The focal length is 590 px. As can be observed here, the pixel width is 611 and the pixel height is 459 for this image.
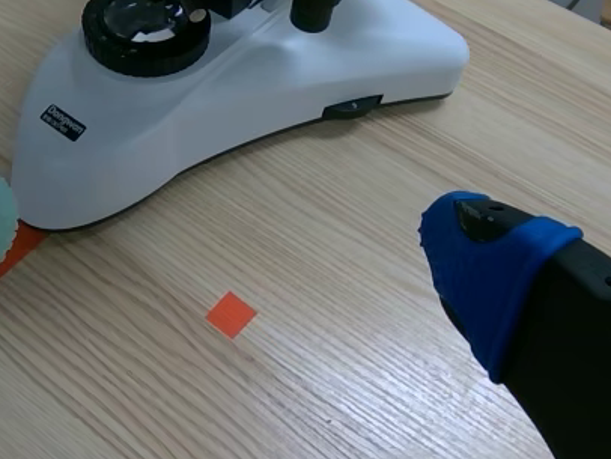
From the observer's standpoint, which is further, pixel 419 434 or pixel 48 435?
pixel 419 434

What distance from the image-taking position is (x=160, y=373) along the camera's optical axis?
0.28 m

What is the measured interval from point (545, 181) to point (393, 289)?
0.458 feet

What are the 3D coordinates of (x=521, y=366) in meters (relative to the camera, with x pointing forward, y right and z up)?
(0.098, 0.034, -0.022)

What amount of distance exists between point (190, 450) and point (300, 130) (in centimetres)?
20.3

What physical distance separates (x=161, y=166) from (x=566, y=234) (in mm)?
244

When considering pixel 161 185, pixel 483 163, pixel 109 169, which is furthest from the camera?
pixel 483 163

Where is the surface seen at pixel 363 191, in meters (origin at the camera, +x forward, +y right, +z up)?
(0.361, 0.035, 0.023)

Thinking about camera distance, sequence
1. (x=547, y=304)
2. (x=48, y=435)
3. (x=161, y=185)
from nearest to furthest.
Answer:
(x=547, y=304)
(x=48, y=435)
(x=161, y=185)

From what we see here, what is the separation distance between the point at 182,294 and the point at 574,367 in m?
0.24

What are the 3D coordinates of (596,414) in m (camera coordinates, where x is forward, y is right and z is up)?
(0.081, 0.038, -0.024)

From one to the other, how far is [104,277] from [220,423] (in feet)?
0.31

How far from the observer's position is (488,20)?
18.57 inches

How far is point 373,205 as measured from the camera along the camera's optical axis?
0.36 meters

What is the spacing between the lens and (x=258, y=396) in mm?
287

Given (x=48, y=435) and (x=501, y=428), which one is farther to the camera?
(x=501, y=428)

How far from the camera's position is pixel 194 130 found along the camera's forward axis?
305 mm

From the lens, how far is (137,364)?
0.28 m

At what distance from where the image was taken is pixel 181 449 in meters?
0.27

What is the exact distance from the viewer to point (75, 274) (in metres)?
0.30

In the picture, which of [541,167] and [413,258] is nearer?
[413,258]

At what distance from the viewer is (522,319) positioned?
9.7 cm

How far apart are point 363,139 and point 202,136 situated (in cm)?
11.6
